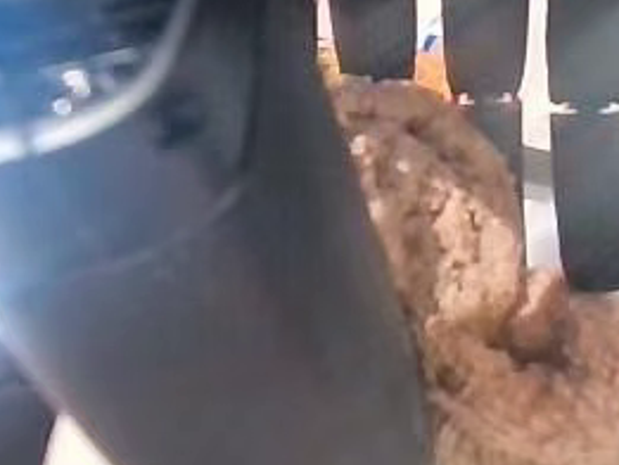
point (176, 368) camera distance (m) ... 0.069
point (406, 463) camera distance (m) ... 0.092
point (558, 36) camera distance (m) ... 0.109
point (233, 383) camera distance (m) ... 0.072
